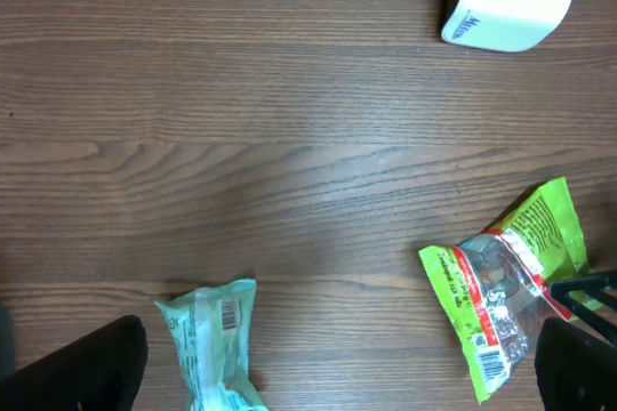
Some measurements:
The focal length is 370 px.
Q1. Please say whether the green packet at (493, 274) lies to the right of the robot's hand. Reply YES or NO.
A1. YES

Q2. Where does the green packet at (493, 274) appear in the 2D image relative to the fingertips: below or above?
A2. Above.

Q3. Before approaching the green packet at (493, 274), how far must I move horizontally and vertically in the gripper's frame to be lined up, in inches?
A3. Right by 5.5 in, down by 5.0 in.

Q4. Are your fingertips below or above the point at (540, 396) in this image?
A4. Above.

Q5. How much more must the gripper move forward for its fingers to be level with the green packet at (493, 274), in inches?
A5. 7.8 in.

